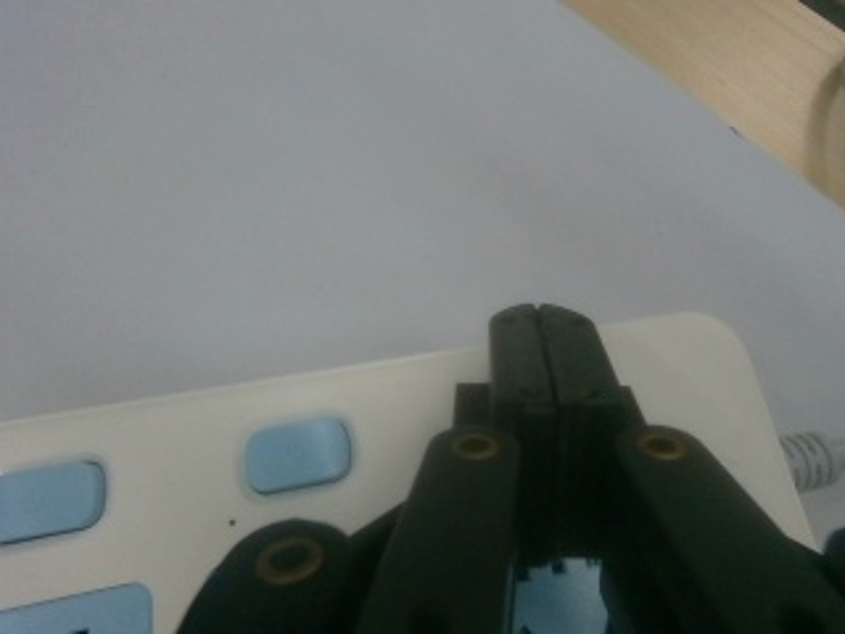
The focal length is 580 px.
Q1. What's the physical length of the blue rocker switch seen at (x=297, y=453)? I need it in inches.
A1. 0.7

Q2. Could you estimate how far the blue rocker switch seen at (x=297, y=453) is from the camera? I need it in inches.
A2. 4.0

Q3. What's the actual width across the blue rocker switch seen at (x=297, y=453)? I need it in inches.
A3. 0.4

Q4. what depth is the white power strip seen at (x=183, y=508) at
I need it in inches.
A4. 3.9

